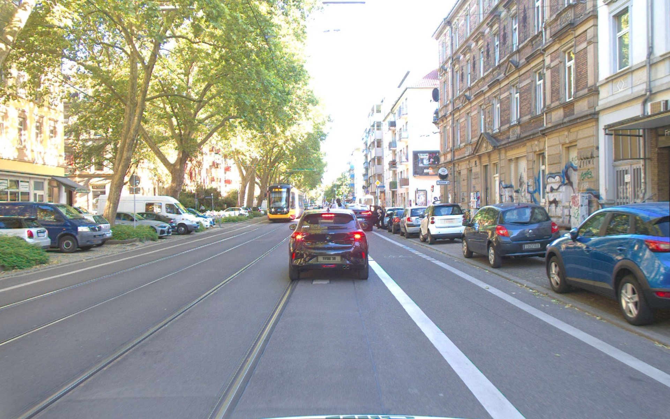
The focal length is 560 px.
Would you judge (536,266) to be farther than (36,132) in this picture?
No

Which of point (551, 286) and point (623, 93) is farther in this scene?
point (623, 93)

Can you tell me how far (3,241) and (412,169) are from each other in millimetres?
51853

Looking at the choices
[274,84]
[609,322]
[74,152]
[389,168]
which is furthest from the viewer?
[389,168]

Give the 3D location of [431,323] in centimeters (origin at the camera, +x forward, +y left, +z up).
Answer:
(753, -121, -150)

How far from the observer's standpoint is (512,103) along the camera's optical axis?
3087cm

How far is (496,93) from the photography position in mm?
33451

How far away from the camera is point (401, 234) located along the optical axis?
30166mm

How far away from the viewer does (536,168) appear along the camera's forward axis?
27.6 metres

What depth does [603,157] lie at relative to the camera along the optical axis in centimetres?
2074

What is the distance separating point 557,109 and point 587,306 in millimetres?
17707

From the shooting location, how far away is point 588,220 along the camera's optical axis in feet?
30.6

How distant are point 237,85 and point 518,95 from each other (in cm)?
1516

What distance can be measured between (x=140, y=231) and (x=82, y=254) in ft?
20.1

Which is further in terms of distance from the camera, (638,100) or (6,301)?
(638,100)

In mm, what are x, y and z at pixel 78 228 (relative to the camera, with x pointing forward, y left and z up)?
(22395, 10412, -866)

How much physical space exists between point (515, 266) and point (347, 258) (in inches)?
191

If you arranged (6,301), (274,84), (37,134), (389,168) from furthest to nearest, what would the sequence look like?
(389,168) > (37,134) > (274,84) > (6,301)

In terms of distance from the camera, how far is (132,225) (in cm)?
2974

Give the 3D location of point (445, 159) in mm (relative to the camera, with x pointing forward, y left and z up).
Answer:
(47031, -8749, 3750)

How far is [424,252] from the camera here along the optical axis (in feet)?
62.2

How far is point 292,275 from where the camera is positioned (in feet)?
37.7

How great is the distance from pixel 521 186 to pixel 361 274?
21049 millimetres
